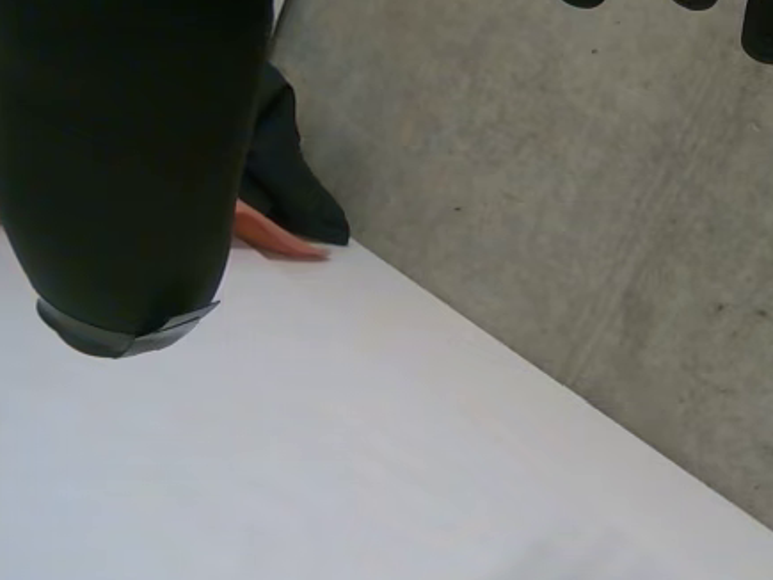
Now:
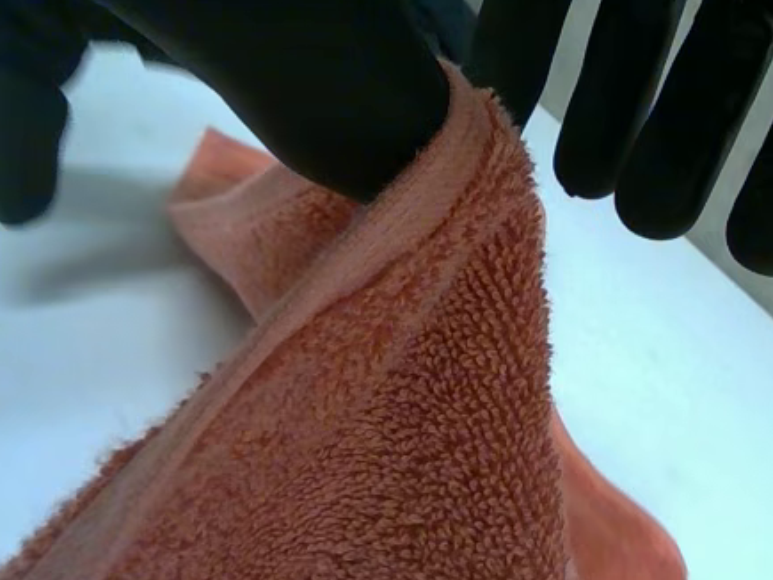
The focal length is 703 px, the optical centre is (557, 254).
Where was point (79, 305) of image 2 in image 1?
out of view
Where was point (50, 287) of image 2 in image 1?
out of view
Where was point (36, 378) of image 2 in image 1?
out of view
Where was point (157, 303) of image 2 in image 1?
out of view
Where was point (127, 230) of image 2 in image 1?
out of view
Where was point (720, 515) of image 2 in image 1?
out of view
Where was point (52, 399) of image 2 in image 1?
out of view
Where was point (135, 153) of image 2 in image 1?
out of view
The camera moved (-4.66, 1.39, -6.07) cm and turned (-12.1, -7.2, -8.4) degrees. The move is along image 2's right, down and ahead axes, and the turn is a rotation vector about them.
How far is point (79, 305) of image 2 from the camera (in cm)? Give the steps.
Match in image 1: out of view, so can't triangulate
Depth ≈ 30.8 cm
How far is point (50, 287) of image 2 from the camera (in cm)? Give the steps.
Match in image 1: out of view, so can't triangulate
Depth ≈ 30.8 cm
